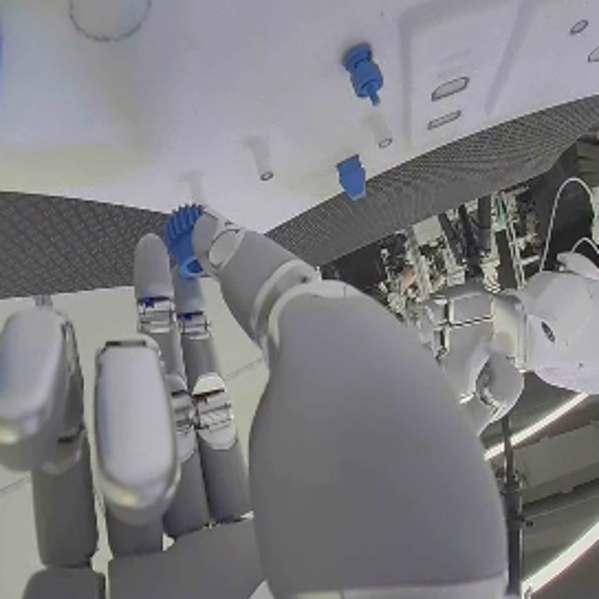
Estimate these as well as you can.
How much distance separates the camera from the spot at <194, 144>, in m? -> 0.144
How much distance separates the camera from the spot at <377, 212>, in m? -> 0.439
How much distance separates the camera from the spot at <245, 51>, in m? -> 0.102
